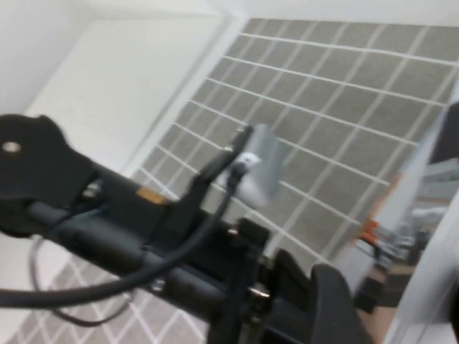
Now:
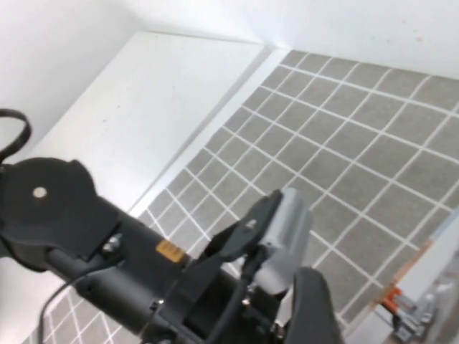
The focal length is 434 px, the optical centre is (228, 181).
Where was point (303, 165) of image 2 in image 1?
[273, 125]
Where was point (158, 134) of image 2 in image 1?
[125, 117]
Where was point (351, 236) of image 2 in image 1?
[325, 182]
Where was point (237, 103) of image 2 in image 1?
[202, 76]
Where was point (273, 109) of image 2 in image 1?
[238, 76]
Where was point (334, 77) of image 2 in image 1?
[294, 38]
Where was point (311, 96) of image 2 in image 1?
[273, 59]
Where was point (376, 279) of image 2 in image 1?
[354, 217]
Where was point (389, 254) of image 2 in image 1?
[362, 193]
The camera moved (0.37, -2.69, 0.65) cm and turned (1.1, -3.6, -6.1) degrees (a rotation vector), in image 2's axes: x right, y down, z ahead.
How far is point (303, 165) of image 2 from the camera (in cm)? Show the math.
Same point in image 1: (273, 125)
Lens distortion: small
With the camera's turn undone = (273, 125) rotated by (-1.1, 3.6, 6.1) degrees = (306, 140)
Shift in y = 140 - 165 = -25 px
Pixels from centre = 140 - 181 = -41 px
Depth = (focal length · move down - pixels from centre · move ahead) / shift = (434 · (-2.69) - (-41) · 0.65) / (-25) = (-1167.46 - (-26.65)) / (-25) = -1140.81 / (-25) = 45.6 cm
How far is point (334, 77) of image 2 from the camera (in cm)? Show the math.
Same point in image 1: (294, 38)
Lens distortion: small
With the camera's turn undone = (294, 38) rotated by (-1.1, 3.6, 6.1) degrees = (336, 55)
Shift in y = 55 - 77 = -22 px
Pixels from centre = 55 - 181 = -126 px
Depth = (focal length · move down - pixels from centre · move ahead) / shift = (434 · (-2.69) - (-126) · 0.65) / (-22) = (-1167.46 - (-81.9)) / (-22) = -1085.56 / (-22) = 49.3 cm
